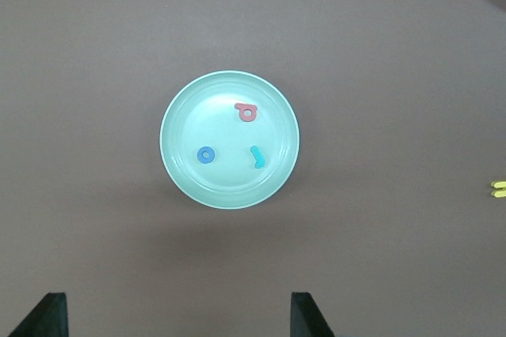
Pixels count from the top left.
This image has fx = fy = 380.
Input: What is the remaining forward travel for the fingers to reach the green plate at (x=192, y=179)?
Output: 0.397 m.
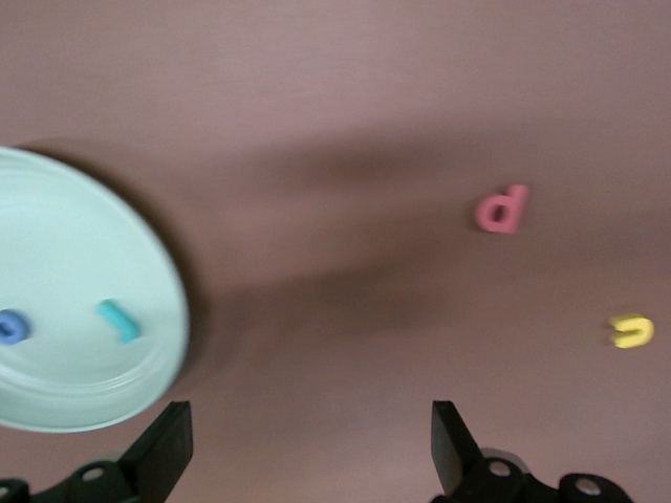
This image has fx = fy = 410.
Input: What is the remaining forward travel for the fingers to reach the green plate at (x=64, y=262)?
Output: 0.102 m.
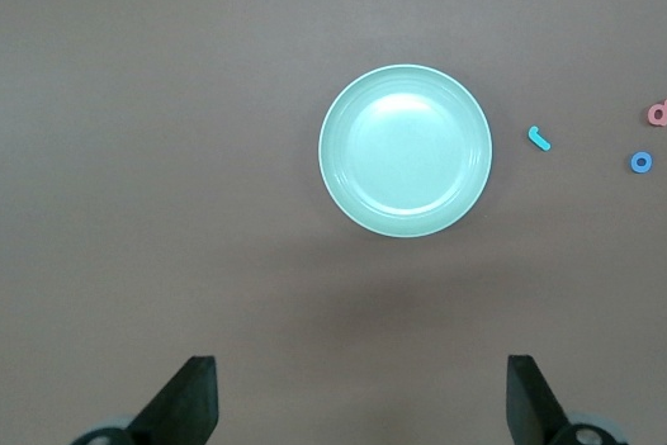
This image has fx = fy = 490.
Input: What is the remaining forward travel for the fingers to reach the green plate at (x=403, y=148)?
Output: 0.423 m.
